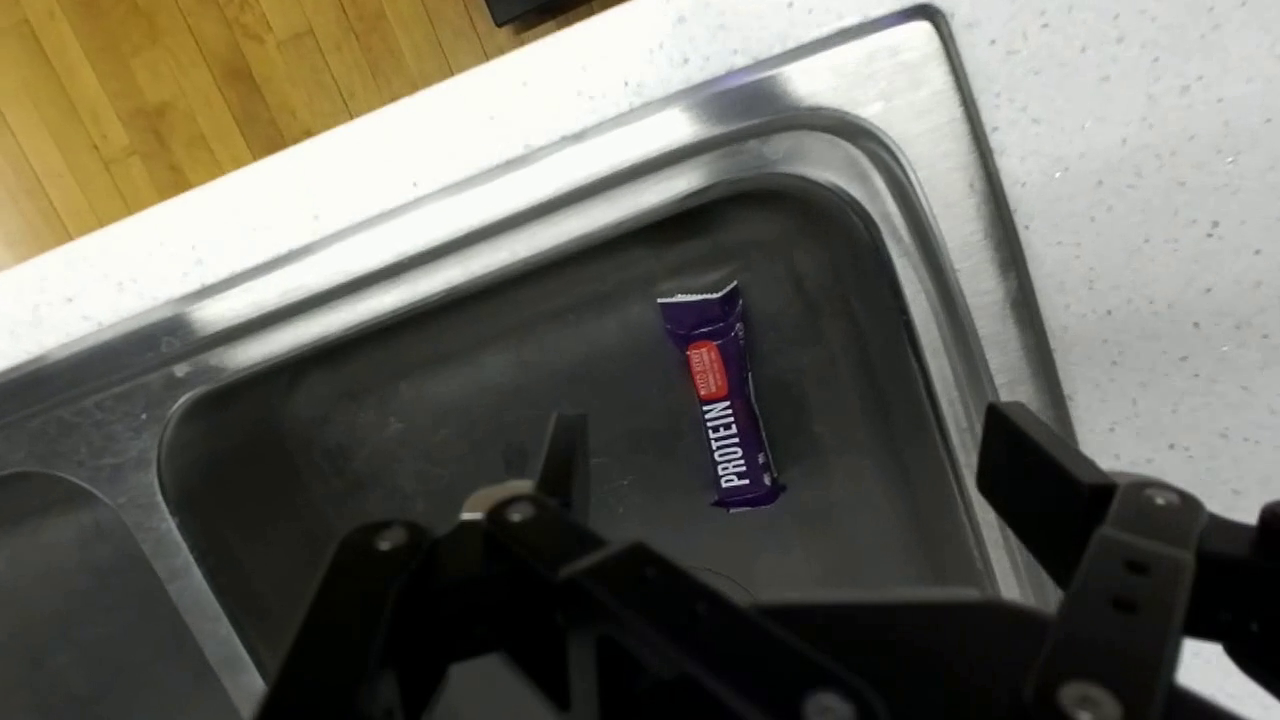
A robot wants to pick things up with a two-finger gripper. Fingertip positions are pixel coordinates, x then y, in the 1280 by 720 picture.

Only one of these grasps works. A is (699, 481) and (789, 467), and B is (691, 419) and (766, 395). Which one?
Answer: B

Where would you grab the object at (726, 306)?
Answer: [[683, 411], [772, 392]]

